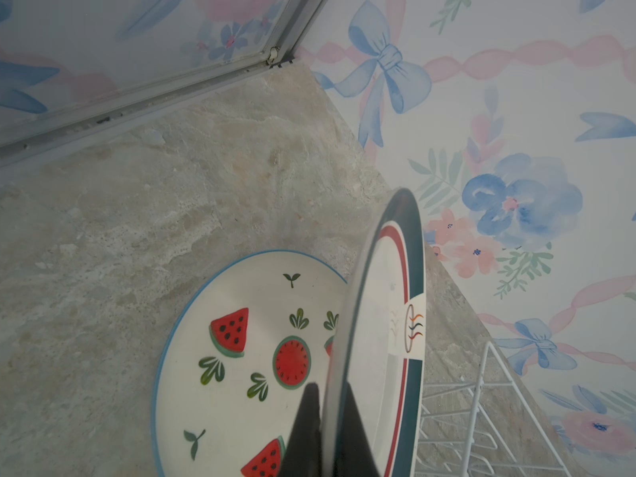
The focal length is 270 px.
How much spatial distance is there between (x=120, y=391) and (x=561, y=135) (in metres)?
0.52

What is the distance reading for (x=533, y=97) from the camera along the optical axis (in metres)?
0.33

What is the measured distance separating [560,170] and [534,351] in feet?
1.22

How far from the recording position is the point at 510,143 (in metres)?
0.36

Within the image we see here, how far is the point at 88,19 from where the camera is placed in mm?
204

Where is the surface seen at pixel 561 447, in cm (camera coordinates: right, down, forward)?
(58.4, 46.8, 60.8)

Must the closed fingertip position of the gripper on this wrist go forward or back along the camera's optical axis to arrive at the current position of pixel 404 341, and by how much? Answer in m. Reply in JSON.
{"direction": "forward", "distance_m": 0.107}

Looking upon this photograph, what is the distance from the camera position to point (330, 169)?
0.38 m

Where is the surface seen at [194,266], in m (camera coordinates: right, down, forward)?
(-0.107, 0.023, 0.236)

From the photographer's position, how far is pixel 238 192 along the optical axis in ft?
0.93

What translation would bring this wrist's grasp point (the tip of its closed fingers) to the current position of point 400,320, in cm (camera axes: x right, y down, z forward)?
(6.1, 0.5, 10.7)

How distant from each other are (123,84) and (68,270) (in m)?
0.19

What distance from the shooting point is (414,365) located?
201 mm

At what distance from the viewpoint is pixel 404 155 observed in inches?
17.39

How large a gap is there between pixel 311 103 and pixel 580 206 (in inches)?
15.84

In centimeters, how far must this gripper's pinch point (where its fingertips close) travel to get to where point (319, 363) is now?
17.8

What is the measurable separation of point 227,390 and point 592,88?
1.556 feet

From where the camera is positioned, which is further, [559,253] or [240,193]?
[559,253]

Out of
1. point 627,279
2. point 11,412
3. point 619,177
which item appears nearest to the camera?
point 11,412

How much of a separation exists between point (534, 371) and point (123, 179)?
77.8 centimetres

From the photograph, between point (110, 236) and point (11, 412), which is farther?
point (110, 236)

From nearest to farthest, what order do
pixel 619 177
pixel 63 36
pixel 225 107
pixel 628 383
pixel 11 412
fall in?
pixel 11 412
pixel 63 36
pixel 225 107
pixel 619 177
pixel 628 383

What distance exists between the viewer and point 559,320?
0.47 metres

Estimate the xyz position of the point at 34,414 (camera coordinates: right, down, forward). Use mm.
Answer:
(-165, 96, 158)

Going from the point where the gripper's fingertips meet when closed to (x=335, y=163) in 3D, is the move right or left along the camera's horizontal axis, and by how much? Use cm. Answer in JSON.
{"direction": "right", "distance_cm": 2.4}

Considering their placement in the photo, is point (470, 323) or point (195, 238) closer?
point (195, 238)

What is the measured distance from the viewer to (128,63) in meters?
0.26
